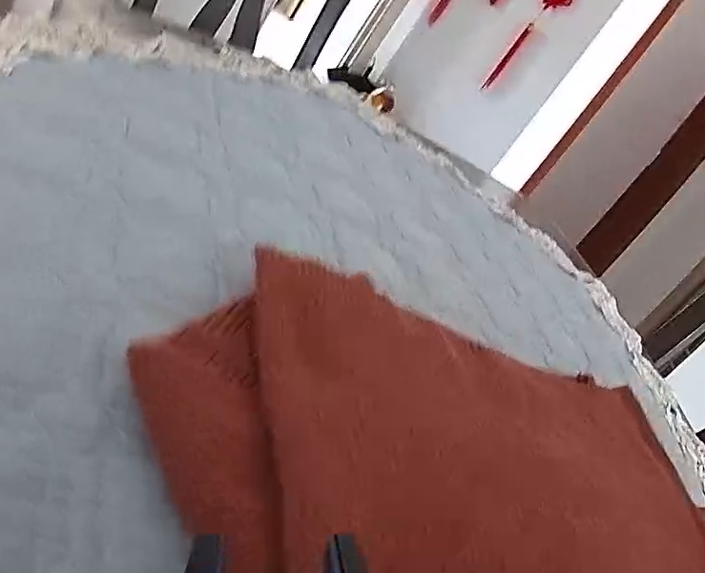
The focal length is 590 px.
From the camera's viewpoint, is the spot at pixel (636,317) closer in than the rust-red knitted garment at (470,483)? no
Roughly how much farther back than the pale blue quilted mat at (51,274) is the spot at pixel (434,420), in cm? 3.3
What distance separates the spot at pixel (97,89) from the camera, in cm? 33.6
